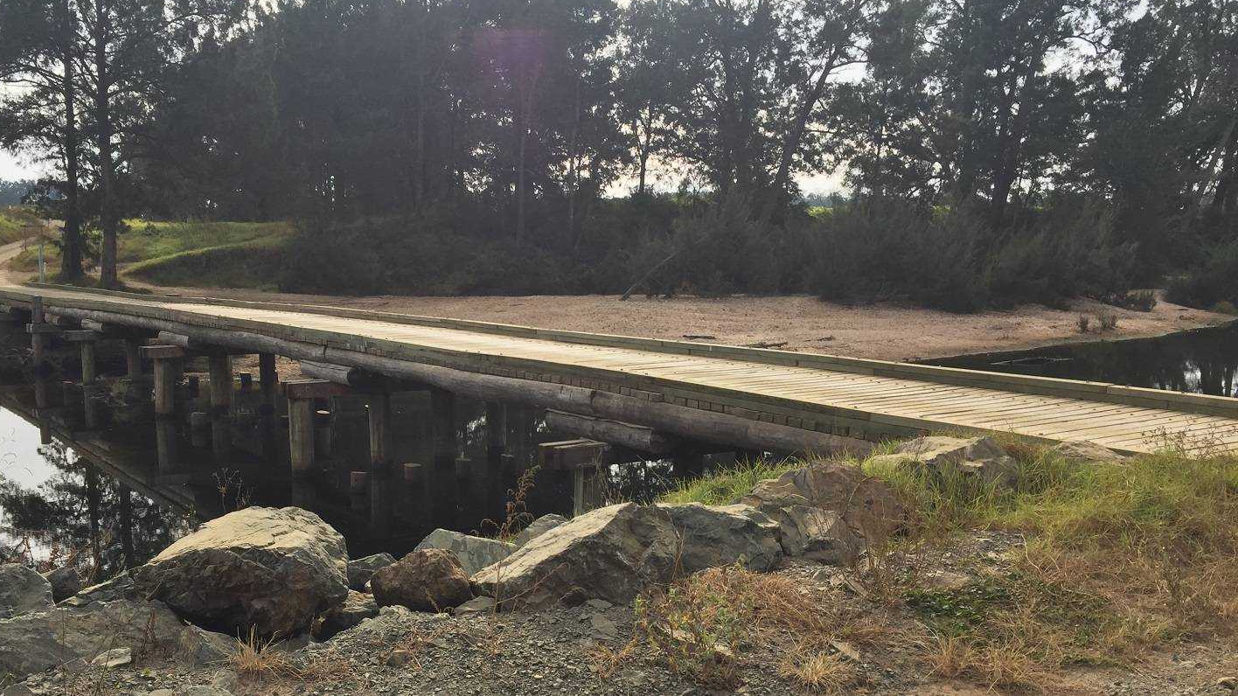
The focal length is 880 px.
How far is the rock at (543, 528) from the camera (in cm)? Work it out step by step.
Endpoints: (514, 544), (565, 516)
Physical size ≈ 36.7 cm
Apparent size = √((565 − 514)² + (544 − 516)²) = 58 px
Depth = focal length × physical size ÷ apparent size = 880 × 36.7 ÷ 58 = 556.8 cm
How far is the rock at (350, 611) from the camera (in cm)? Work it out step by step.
Endpoints: (314, 632), (375, 601)
Physical size ≈ 34.8 cm
Apparent size = √((375 − 314)² + (632 − 601)²) = 68 px
Depth = focal length × physical size ÷ apparent size = 880 × 34.8 ÷ 68 = 450.4 cm
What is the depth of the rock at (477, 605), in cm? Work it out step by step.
Endpoints: (454, 608), (496, 606)
Physical size ≈ 20.4 cm
Apparent size = √((496 − 454)² + (608 − 606)²) = 42 px
Depth = focal length × physical size ÷ apparent size = 880 × 20.4 ÷ 42 = 427.4 cm
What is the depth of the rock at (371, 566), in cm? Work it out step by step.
Endpoints: (347, 573), (395, 560)
Physical size ≈ 30.1 cm
Apparent size = √((395 − 347)² + (573 − 560)²) = 50 px
Depth = focal length × physical size ÷ apparent size = 880 × 30.1 ÷ 50 = 529.8 cm
